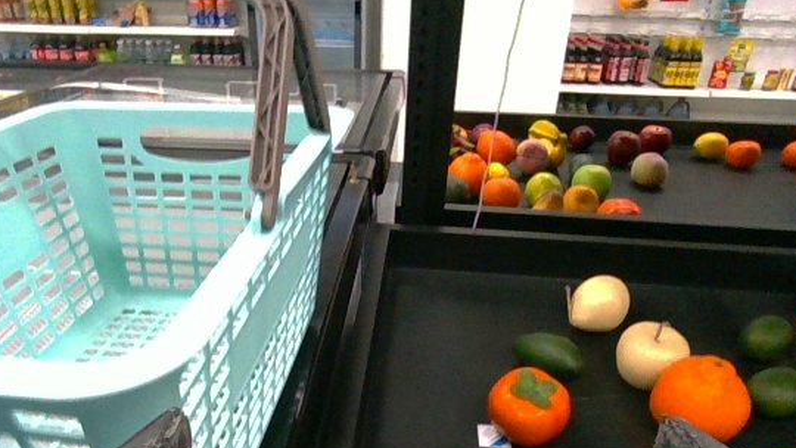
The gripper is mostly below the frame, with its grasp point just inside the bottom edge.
In the plane perpendicular to the gripper's axis, the tool must move to align with the grey handle by 4.9 cm to the left and 2.7 cm up.
The forward offset of the grey handle from the gripper's fingertips along the gripper's axis is 19.3 cm.
